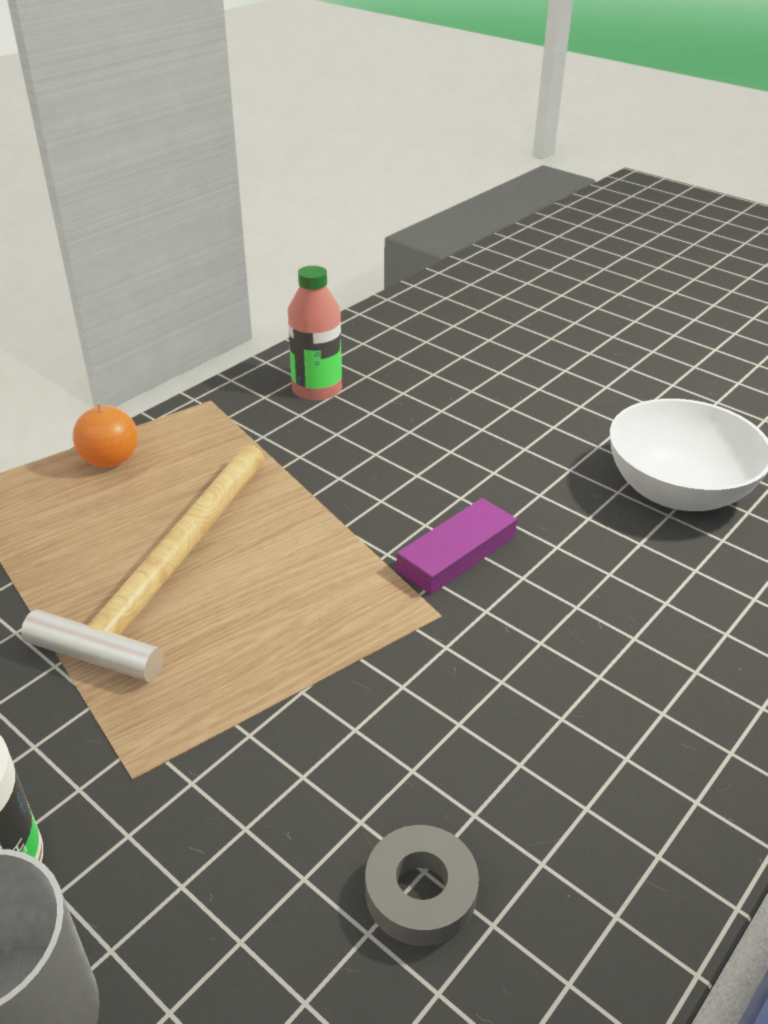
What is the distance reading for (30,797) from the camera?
64.2cm

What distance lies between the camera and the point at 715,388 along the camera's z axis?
106.2cm

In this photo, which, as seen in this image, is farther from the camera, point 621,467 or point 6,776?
point 621,467

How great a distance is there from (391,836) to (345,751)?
0.287ft

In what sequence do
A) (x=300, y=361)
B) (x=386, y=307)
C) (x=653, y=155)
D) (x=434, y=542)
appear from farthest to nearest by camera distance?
1. (x=653, y=155)
2. (x=386, y=307)
3. (x=300, y=361)
4. (x=434, y=542)

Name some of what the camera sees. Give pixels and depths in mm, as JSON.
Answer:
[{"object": "block", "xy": [455, 545], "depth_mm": 815}, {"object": "bowl", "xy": [688, 453], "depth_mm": 946}]

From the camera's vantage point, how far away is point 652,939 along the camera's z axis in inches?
22.43

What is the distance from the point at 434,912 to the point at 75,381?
2138mm

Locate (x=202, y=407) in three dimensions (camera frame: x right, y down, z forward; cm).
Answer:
(-19.5, -11.2, 101.9)

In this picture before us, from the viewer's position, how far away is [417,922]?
557mm

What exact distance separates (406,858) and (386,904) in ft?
0.114

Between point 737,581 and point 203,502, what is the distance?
472mm

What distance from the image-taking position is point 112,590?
79.8cm

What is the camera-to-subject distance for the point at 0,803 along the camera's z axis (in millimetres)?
537

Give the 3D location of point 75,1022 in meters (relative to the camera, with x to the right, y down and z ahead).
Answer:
(-0.162, 0.268, 0.498)

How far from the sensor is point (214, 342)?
8.275 ft

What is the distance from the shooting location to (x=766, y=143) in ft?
13.100

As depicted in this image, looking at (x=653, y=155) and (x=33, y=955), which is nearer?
(x=33, y=955)
